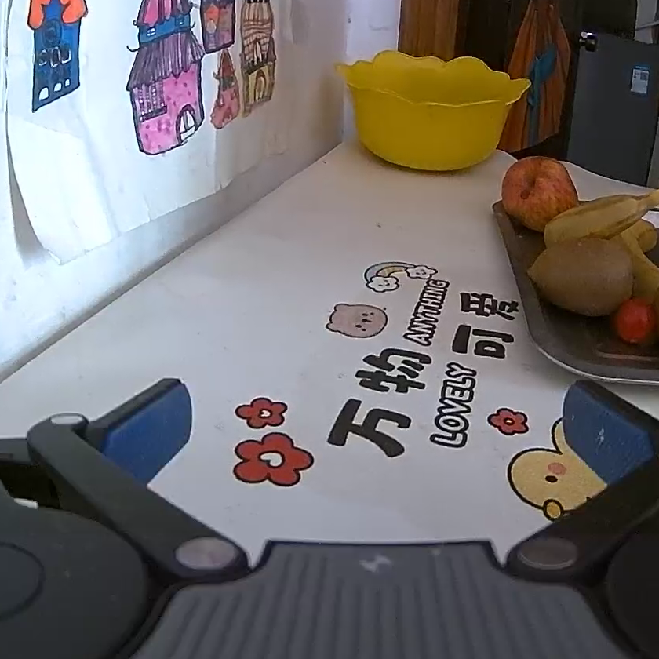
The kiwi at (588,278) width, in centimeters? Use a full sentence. The breadth of the kiwi at (588,278) is about 4.6 centimeters.
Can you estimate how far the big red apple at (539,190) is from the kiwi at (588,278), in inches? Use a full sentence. The straight-line distance between the kiwi at (588,278) and the big red apple at (539,190) is 5.8 inches.
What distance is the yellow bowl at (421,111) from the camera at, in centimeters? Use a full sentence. From the viewpoint of this photo, the yellow bowl at (421,111) is 57.5 centimeters away.
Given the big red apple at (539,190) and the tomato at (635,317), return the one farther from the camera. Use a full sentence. Of the big red apple at (539,190) and the tomato at (635,317), the one sitting further away is the big red apple.
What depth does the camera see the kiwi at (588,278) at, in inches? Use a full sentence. The distance between the lens and the kiwi at (588,278) is 13.0 inches.
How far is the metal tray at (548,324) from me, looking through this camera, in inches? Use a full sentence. Seen from the camera, the metal tray at (548,324) lies at a depth of 12.3 inches.
